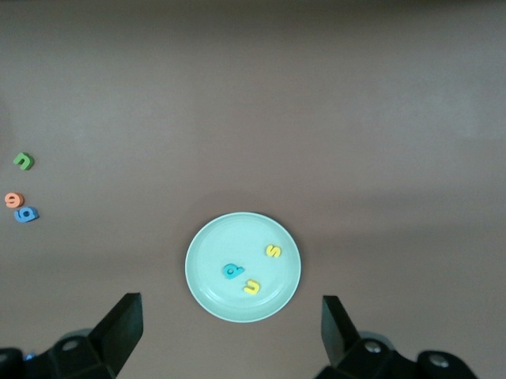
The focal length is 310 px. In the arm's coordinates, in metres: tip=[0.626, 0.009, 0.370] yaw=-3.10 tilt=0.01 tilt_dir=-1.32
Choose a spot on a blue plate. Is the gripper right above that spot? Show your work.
Blue plate: at (232, 252)
Going straight down, the gripper lands at: (247, 203)
Offset right in the picture ~ -0.027 m
Offset up in the picture ~ -0.087 m
Picture right, in the arm's axes = (cos(yaw), sin(yaw)) = (cos(-3.10), sin(-3.10)) = (-0.999, -0.042)
Picture up, in the arm's axes = (-sin(yaw), cos(yaw)) = (0.042, -0.999)
Move = offset right * picture right + offset up * picture up = -0.027 * (-0.999, -0.042) + (-0.087) * (0.042, -0.999) = (0.023, 0.088) m
Goal = tip + move = (0.626, 0.009) + (0.023, 0.088) = (0.649, 0.097) m
Length of the move = sqrt(0.023**2 + 0.088**2) = 0.091 m
Lined up (within 0.02 m)? 0.091 >= 0.02, so no
